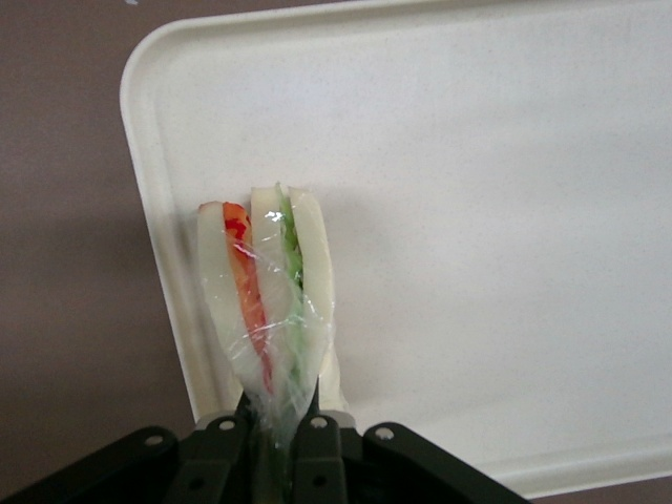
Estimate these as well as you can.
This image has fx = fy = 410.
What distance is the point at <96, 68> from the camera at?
Approx. 17.9 cm
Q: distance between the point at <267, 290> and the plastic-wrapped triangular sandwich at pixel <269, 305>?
Approx. 0.5 cm
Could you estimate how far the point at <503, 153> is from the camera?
Approx. 20.0 cm
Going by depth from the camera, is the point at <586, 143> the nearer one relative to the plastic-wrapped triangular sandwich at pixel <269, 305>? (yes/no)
No
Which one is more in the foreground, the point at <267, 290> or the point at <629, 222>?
The point at <267, 290>
